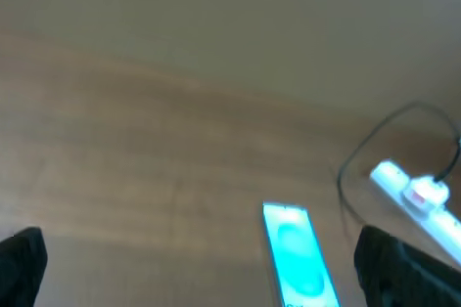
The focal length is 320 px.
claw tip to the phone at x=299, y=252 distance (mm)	340
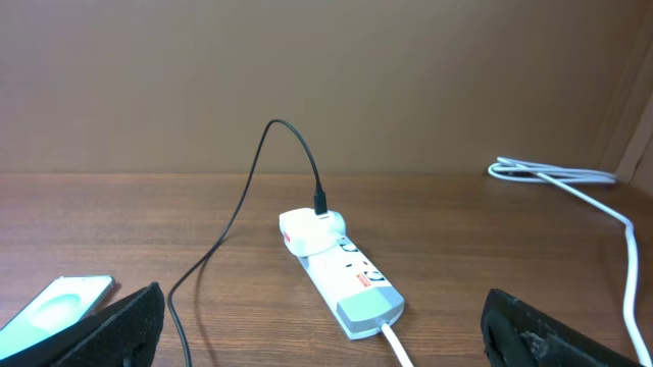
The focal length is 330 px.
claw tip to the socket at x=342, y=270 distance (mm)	265
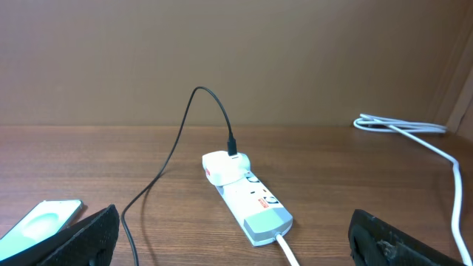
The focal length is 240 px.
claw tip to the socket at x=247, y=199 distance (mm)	260
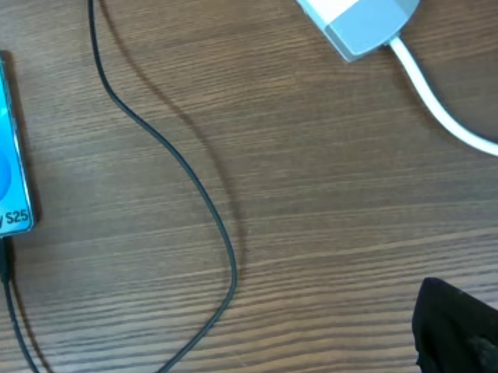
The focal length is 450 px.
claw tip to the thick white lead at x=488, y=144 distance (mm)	280
